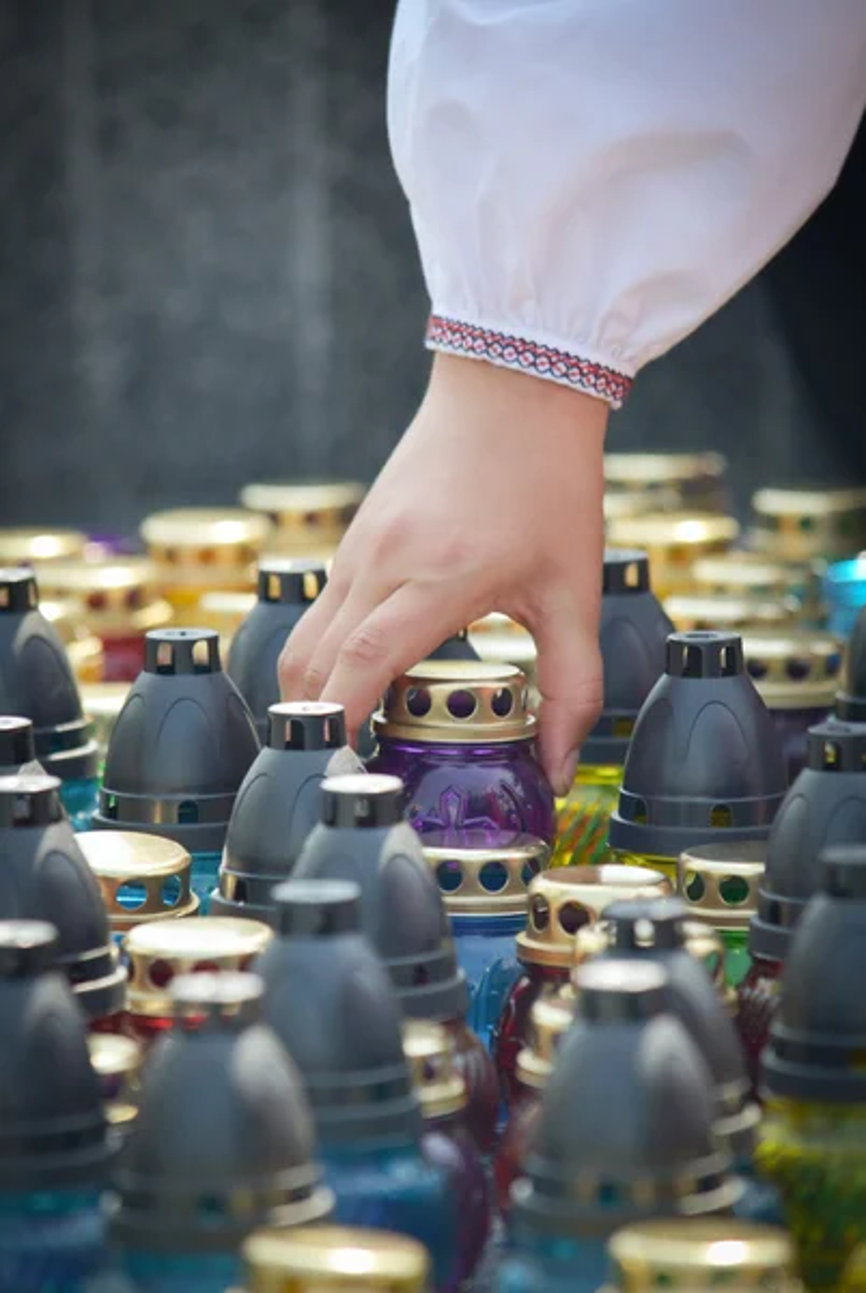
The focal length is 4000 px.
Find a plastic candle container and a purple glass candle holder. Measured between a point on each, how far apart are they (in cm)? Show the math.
Plastic candle container: at (401, 921), depth ≈ 137.5 cm
Purple glass candle holder: at (464, 751), depth ≈ 167.0 cm
Offset in the image plane ≈ 5.6 cm
Depth offset = 167.0 − 137.5 = 29.5 cm
Distance = √(offset in the image plane² + depth offset²) = √(5.6² + 29.5²) = 30.0 cm
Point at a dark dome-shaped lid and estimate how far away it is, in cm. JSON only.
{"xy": [216, 1128], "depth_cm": 120.1}
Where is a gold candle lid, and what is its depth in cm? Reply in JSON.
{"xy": [703, 1257], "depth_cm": 117.0}
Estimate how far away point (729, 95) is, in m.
1.76
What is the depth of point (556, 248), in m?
1.82
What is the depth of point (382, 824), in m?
1.39
